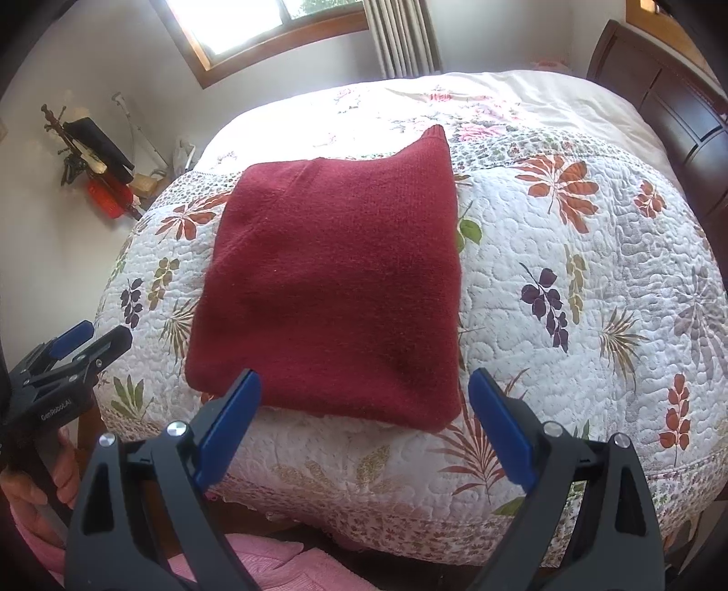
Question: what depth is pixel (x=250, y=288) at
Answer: 22 cm

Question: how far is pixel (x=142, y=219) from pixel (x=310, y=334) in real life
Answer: 61 cm

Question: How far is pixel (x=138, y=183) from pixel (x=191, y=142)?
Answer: 63 cm

